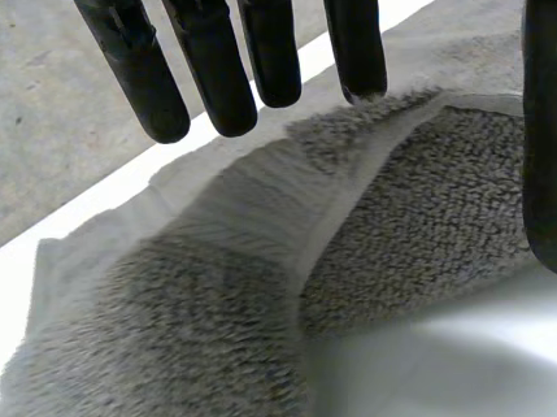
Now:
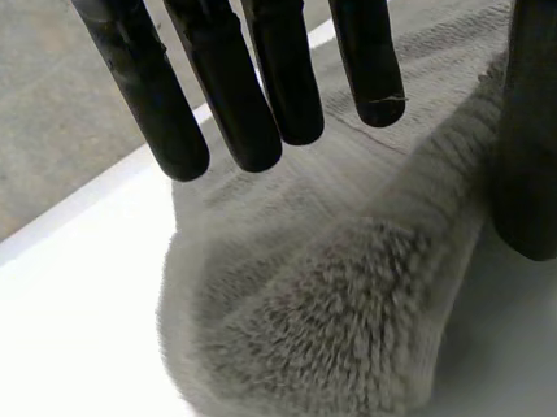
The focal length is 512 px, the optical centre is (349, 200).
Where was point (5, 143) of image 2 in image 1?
out of view
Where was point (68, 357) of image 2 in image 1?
out of view
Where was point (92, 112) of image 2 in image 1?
out of view
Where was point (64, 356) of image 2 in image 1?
out of view
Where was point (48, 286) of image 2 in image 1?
out of view
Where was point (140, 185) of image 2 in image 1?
out of view
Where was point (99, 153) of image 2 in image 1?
out of view
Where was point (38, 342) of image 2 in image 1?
out of view
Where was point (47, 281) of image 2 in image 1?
out of view
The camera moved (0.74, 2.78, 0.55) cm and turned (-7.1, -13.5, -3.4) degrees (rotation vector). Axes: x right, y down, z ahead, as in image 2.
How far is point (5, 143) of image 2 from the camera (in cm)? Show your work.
In image 1: out of view, so can't triangulate
Depth by eye ≈ 55.5 cm
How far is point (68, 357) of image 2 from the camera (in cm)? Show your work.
In image 1: out of view, so can't triangulate
Depth by eye ≈ 27.6 cm
